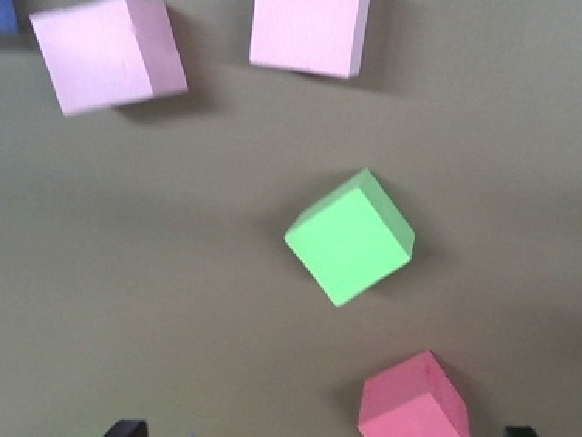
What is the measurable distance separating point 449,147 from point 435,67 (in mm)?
55

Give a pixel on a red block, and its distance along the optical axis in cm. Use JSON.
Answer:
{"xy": [414, 419], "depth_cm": 40.6}

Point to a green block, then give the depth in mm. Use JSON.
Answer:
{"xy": [347, 237], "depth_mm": 378}

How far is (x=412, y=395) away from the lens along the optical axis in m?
0.407

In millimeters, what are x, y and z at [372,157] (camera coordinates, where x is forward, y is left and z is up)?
(422, -58, 43)

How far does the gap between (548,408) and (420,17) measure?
1.016 feet

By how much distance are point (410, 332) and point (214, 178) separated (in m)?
0.188

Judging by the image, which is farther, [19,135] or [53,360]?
[53,360]

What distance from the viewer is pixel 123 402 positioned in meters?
0.525

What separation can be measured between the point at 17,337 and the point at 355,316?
11.21 inches

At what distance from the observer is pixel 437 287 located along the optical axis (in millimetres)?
439

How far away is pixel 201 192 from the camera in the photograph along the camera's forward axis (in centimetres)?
45.6

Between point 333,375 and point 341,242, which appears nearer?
point 341,242

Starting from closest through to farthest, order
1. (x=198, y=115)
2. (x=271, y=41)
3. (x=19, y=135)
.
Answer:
(x=271, y=41) < (x=198, y=115) < (x=19, y=135)

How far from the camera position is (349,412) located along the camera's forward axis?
0.485 meters

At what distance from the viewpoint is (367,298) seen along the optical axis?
453 millimetres

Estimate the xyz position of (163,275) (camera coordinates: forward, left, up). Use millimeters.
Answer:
(482, 98, -44)

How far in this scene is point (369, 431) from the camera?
416 mm

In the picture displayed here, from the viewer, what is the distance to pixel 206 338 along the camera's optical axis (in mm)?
491
